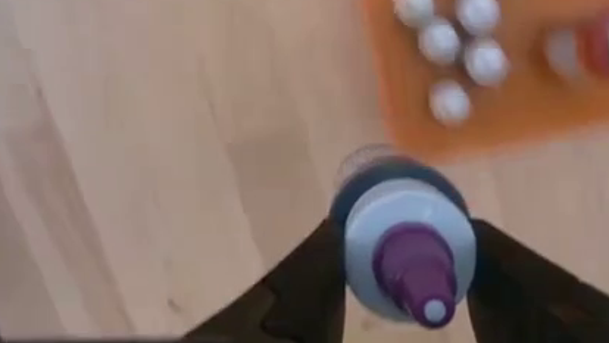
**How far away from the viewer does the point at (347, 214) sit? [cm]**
I'd say 10.1 centimeters.

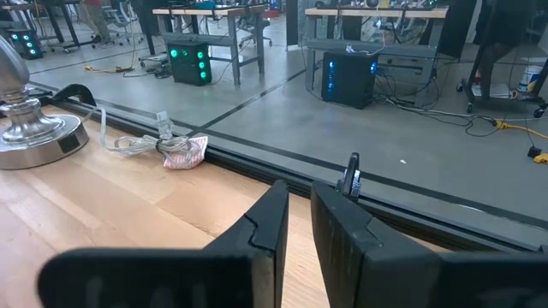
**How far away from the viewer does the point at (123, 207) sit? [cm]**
I'd say 33.5 centimeters.

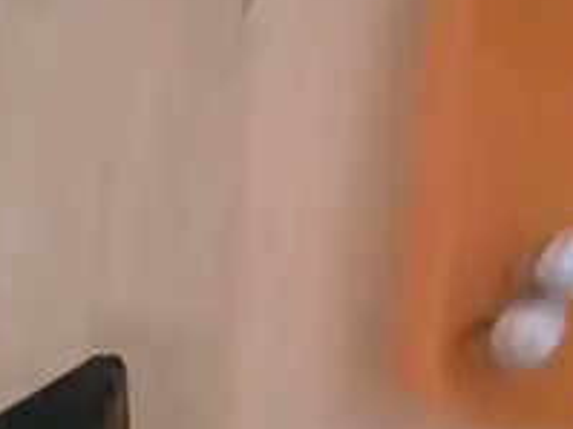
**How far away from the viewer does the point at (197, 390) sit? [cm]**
I'd say 29.6 centimeters.

